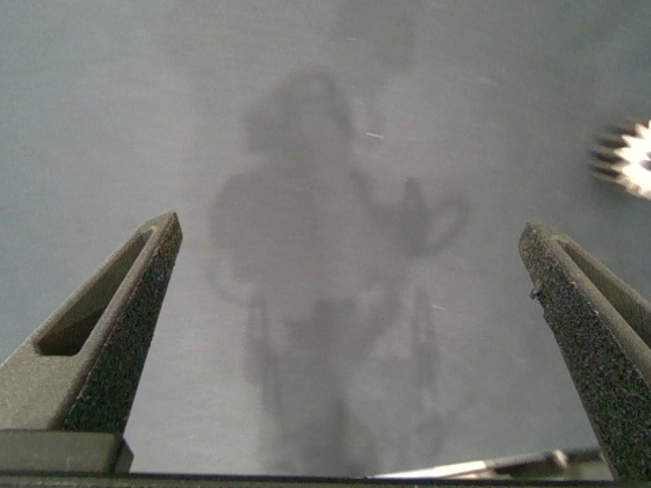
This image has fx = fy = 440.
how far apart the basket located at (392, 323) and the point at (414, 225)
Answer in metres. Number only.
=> no basket in view
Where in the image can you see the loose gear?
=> (648, 157)
